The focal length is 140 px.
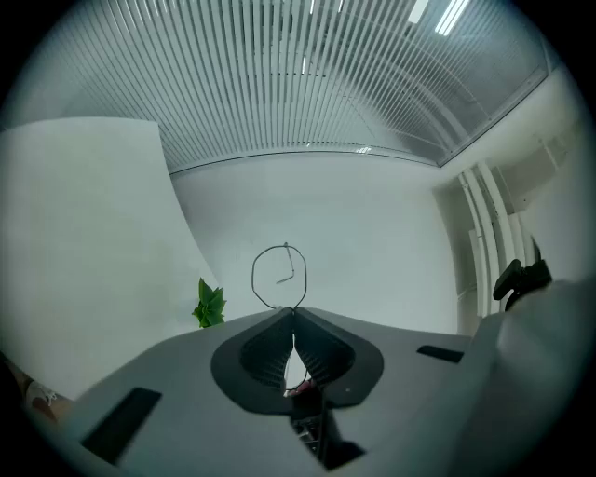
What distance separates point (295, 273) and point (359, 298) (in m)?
0.41

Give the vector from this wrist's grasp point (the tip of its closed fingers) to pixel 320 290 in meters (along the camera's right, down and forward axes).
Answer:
(0.108, 0.222, 0.602)

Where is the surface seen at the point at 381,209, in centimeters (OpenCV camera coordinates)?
(46.9, -16.6, 72.5)

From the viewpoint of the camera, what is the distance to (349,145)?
57.8 cm

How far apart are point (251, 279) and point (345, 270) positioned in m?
0.49

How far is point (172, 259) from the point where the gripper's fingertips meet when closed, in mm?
452

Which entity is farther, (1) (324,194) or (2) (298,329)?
(1) (324,194)

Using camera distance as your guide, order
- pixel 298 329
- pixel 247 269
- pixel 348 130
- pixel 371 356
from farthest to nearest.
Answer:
pixel 247 269, pixel 348 130, pixel 298 329, pixel 371 356

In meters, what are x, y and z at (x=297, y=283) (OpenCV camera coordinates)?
(-0.007, 0.235, 0.704)

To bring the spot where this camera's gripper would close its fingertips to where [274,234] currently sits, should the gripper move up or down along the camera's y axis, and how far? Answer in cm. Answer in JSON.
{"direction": "up", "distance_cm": 7.2}

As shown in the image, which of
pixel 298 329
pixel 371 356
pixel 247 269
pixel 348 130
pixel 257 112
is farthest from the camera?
pixel 247 269

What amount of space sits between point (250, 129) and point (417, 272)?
49.30 inches

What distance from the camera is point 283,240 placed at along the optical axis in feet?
2.20

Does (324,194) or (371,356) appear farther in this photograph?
(324,194)

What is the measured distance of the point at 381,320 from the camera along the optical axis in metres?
0.75

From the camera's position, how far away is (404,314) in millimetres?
781

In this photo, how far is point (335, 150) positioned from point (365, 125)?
0.17 meters

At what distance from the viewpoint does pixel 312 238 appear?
2.255 ft

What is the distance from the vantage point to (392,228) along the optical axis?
0.75 meters

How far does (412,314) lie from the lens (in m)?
0.80

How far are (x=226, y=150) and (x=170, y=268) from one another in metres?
0.47

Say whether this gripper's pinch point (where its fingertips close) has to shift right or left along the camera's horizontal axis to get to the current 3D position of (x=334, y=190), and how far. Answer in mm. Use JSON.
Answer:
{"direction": "right", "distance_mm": 168}

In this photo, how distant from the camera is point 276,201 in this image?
24.53 inches

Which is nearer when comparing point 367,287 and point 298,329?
point 298,329

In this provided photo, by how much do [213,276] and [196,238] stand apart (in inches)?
7.90

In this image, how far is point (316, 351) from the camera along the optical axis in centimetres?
8.0

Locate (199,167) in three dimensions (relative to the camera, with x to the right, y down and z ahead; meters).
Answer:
(-0.410, -0.294, 0.475)
